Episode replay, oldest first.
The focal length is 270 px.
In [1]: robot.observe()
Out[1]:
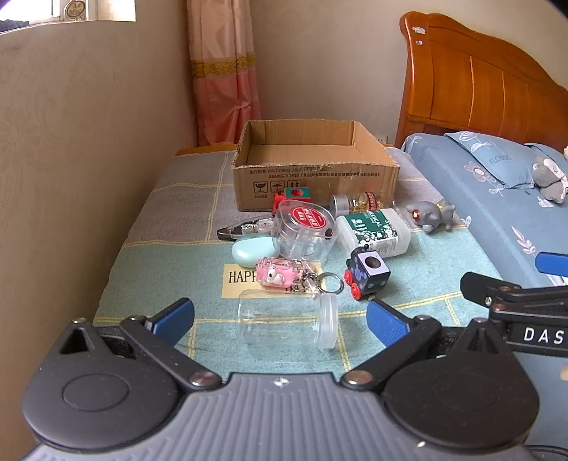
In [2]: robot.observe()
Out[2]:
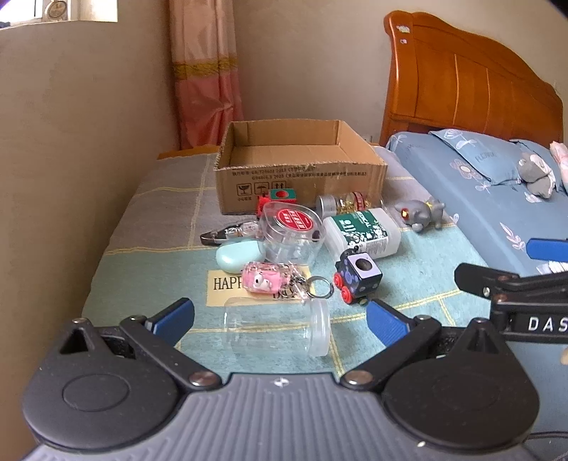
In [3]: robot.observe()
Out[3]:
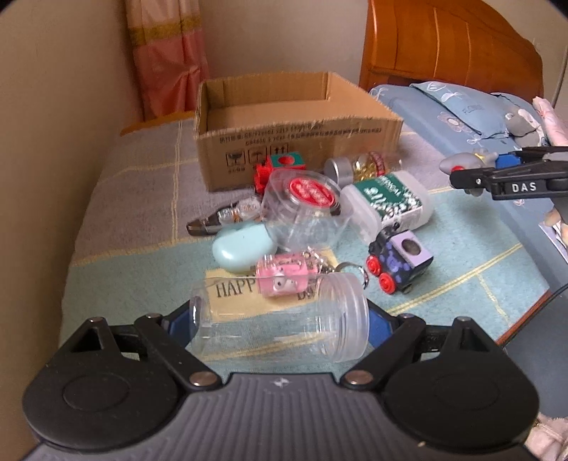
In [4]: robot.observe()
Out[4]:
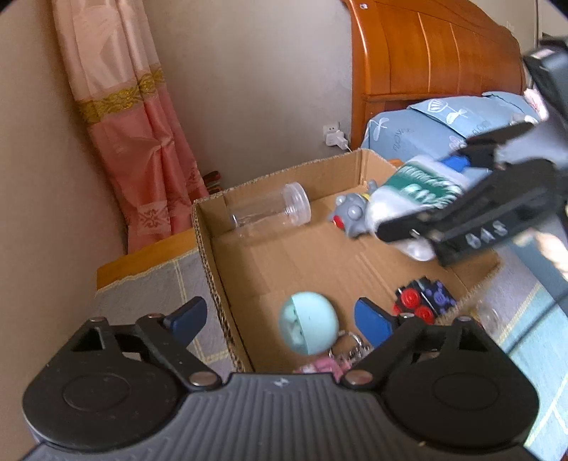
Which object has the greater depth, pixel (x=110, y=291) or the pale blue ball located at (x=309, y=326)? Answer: Pixel (x=110, y=291)
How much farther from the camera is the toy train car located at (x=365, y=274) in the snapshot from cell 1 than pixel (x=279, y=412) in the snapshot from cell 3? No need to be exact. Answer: 198 mm
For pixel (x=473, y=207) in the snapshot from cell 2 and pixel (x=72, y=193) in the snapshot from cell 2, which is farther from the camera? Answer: Pixel (x=473, y=207) in the snapshot from cell 2
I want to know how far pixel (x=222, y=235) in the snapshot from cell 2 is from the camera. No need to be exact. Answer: ~336 mm
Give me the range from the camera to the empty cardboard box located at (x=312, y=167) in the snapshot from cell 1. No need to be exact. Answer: ~349 mm
